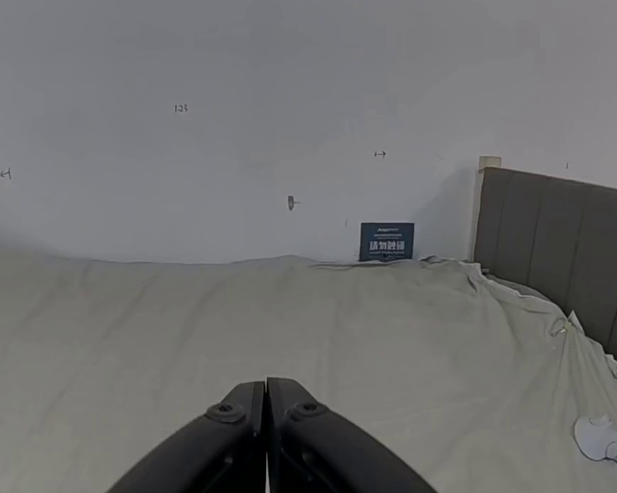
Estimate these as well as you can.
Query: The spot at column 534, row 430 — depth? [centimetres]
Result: Close to 46.1 cm.
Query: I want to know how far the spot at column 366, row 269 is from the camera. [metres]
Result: Approximately 1.150 m.
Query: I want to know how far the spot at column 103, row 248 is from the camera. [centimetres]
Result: Its depth is about 119.6 cm.
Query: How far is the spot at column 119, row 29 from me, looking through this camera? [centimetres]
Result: Close to 102.7 cm.
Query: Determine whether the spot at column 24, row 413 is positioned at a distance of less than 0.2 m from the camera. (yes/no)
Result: No.
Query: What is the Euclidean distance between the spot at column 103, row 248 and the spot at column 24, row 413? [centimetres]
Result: Roughly 84.0 cm in a straight line.
